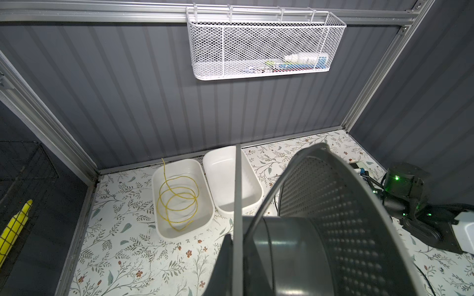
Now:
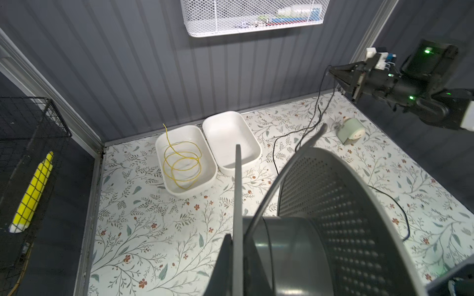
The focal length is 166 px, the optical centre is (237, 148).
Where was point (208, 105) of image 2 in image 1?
[211, 138]
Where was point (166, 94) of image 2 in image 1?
[169, 125]
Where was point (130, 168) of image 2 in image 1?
[123, 201]
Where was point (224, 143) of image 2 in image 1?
[224, 179]
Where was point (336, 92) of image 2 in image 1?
[341, 130]
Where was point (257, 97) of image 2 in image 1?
[261, 132]
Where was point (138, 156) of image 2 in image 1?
[132, 188]
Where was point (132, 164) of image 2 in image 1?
[126, 197]
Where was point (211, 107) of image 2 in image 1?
[214, 139]
